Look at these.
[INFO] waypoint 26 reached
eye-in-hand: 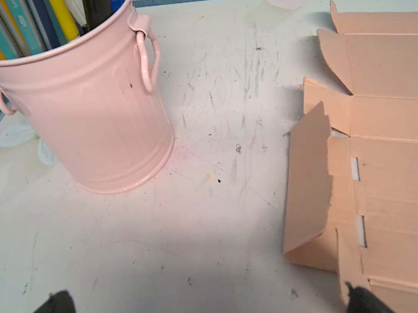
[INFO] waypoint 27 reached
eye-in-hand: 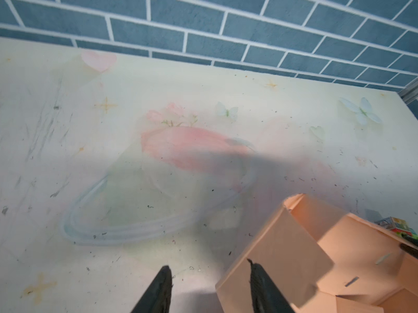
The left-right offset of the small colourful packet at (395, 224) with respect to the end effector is 291 millimeters right.
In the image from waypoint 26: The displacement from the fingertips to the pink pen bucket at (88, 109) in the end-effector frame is 69 millimeters left, 29 millimeters up and 94 millimeters forward.
